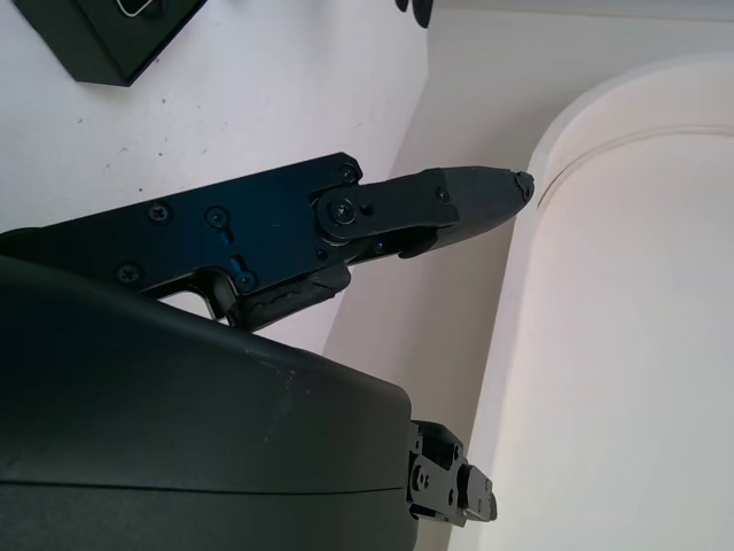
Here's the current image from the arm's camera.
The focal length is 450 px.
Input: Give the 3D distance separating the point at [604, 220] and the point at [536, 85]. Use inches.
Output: approx 18.1 in
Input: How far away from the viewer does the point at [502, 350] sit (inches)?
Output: 29.8 in, roughly.
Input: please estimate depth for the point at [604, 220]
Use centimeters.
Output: Depth: 103.4 cm.
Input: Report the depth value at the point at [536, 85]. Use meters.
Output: Estimated at 1.242 m.
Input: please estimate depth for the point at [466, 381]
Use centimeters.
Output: Approximately 91.4 cm.
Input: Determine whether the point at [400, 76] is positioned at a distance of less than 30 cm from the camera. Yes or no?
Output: No.
